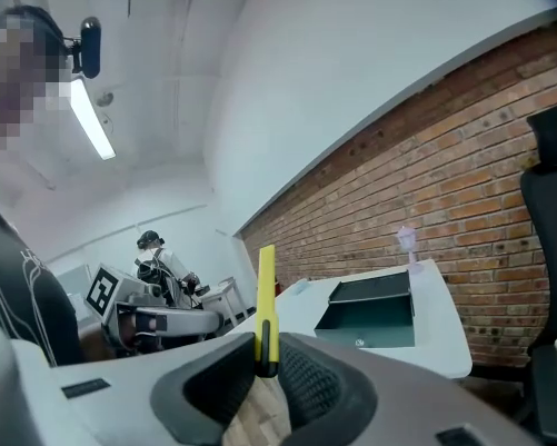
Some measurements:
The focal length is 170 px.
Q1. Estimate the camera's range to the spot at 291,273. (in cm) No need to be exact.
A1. 173

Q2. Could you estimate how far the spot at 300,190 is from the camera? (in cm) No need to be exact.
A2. 131

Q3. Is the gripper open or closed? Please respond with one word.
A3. Closed

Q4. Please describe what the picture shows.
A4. A gripper with dark fingers holds a slender yellow and black object in a room with a brick wall, a white table bearing an open dark green box and a small pale purple item, and people to the left.

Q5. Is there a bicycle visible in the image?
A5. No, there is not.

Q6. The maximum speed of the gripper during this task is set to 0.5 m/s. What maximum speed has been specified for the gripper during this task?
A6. 0.5 m/s

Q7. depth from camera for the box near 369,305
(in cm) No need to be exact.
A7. 40

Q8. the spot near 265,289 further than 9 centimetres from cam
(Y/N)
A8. Y.

